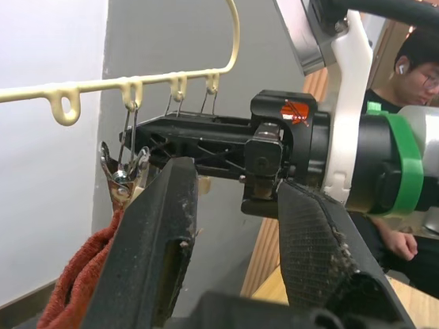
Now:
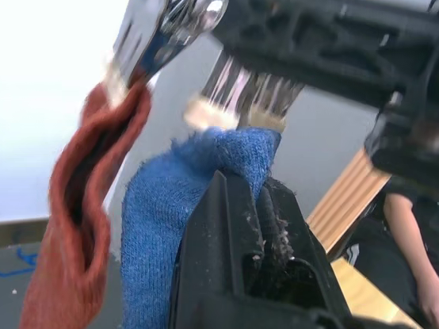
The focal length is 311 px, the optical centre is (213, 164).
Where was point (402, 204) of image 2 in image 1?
hidden
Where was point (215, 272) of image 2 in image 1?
on the gripper
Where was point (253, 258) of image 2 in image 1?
on the gripper
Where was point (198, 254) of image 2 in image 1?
on the gripper
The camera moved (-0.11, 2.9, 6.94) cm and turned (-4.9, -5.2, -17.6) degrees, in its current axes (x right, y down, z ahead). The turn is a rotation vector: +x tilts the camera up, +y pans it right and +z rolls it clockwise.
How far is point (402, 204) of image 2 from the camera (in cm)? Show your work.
Match in image 1: hidden, so can't triangulate
Depth by eye ≈ 90.8 cm
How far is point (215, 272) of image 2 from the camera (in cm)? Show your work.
Match in image 1: it moves with the camera, so can't triangulate
Depth by eye ≈ 5.7 cm
